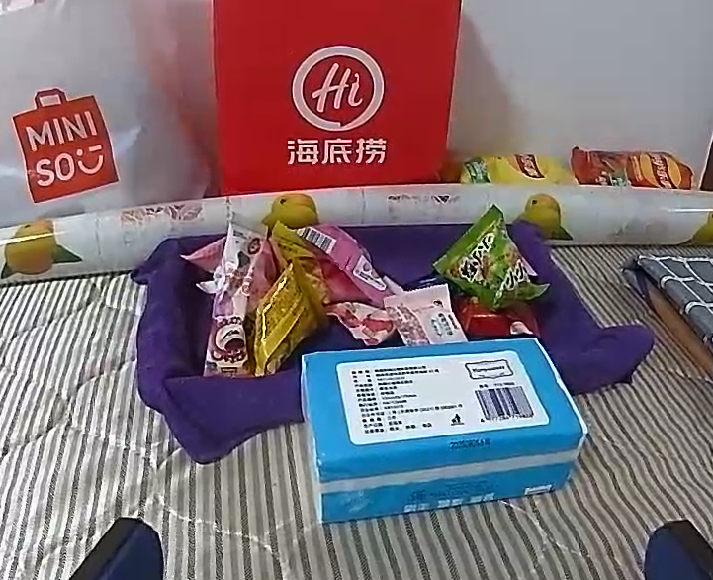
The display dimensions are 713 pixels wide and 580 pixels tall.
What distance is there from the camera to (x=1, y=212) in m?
0.52

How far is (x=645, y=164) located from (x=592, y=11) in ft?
0.69

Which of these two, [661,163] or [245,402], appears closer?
[245,402]

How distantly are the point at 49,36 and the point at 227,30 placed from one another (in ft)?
0.52

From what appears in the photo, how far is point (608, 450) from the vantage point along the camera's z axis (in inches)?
15.24

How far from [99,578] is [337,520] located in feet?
0.86

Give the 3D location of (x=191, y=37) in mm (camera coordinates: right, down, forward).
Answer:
(-181, -277, 605)

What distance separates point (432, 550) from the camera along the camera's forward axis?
12.51 inches

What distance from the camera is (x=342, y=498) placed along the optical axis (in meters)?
0.32

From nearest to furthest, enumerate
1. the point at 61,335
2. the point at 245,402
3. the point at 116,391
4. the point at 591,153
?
the point at 245,402 < the point at 116,391 < the point at 61,335 < the point at 591,153

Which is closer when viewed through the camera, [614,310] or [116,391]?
[116,391]

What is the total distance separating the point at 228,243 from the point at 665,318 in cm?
39.6

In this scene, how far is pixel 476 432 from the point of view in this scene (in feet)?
1.05

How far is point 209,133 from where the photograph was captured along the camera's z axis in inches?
24.12

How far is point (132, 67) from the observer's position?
0.48m

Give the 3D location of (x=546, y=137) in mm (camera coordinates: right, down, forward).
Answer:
(243, -203, 748)

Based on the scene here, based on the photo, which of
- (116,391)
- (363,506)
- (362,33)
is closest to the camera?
(363,506)

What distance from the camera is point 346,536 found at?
1.071ft

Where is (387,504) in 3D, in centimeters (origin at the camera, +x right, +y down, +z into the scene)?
(1.7, 12.1, 33.0)

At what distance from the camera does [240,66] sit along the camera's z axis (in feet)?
1.72

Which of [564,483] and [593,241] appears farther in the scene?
[593,241]

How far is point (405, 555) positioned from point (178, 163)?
422 mm

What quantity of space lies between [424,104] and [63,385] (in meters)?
0.41
